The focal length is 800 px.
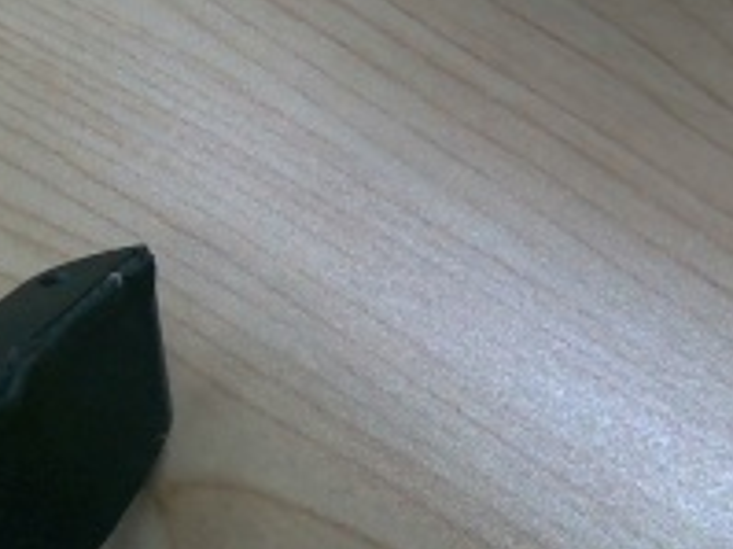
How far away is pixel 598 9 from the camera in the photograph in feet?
0.39

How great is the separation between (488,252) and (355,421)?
0.03m

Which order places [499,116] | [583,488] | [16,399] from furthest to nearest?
[499,116] > [583,488] > [16,399]

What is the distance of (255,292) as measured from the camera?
4.24 inches

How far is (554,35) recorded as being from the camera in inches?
4.62

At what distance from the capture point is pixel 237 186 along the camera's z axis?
4.51 inches

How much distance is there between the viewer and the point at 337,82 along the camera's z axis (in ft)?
0.39

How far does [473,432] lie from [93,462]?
1.64 inches

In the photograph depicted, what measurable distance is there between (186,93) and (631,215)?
0.07 meters

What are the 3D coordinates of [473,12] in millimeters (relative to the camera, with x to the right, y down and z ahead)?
(17, -41, 121)

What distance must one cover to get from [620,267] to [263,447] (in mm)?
50

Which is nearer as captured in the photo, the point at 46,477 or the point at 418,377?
the point at 46,477

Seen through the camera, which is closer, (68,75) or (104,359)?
(104,359)

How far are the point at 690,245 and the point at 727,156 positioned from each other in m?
0.01

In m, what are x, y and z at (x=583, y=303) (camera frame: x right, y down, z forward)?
(0.028, 0.004, 0.100)

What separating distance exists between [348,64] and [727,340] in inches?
2.64

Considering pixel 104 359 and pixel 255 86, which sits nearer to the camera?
pixel 104 359

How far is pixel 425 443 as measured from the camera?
9.7 cm

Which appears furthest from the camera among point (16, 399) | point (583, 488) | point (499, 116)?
point (499, 116)

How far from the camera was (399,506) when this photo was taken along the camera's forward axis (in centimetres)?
9.4

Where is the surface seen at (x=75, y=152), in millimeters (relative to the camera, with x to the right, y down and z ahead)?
(-41, -18, 121)

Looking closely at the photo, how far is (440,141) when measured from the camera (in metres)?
0.11

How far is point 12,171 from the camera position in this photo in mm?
121
